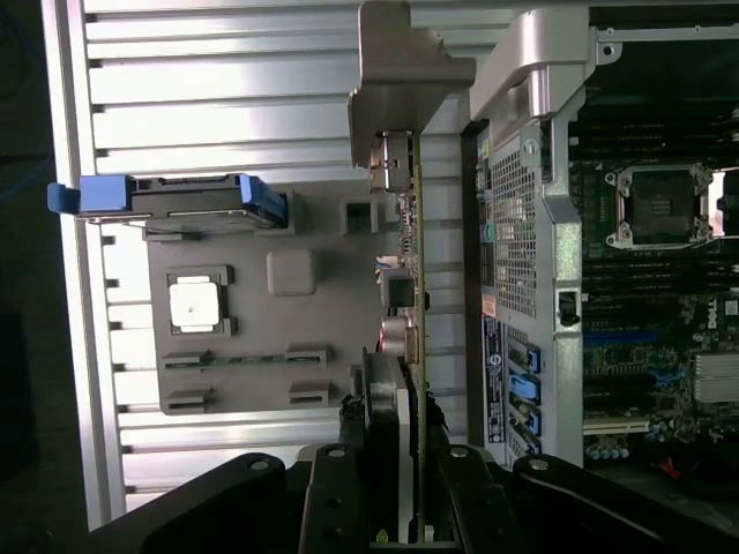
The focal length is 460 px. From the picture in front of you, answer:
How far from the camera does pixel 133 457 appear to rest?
1.408 ft

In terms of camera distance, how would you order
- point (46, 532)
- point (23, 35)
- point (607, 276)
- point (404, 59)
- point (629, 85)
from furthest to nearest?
point (46, 532) → point (23, 35) → point (607, 276) → point (629, 85) → point (404, 59)

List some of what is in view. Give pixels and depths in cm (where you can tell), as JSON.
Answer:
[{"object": "grey fixture tray", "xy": [312, 335], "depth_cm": 41.8}, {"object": "hard drive", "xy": [173, 196], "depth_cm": 26.2}, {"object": "pale metal bracket", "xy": [398, 70], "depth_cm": 10.2}, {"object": "gpu", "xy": [418, 270]}, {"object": "open computer case", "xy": [542, 231], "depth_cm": 26.8}, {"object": "square processor chip", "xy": [194, 305], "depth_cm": 39.7}]

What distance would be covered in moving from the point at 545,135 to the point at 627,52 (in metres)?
0.070

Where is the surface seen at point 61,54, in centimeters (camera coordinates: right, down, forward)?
(-27.6, -20.5, 40.5)

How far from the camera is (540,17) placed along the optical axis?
0.249 metres

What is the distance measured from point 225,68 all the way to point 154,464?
0.376 metres

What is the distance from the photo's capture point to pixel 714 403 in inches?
16.39

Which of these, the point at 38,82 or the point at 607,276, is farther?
the point at 38,82

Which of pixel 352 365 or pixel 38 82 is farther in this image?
pixel 38 82

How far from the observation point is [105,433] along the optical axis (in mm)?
425

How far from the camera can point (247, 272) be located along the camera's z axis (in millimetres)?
412

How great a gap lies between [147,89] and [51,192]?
0.207 m

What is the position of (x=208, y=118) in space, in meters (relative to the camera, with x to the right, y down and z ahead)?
(-0.146, -0.150, 0.412)

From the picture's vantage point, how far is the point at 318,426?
429 millimetres

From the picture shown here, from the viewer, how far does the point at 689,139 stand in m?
0.399

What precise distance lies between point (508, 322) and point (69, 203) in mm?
295

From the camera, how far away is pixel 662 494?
1.223 feet
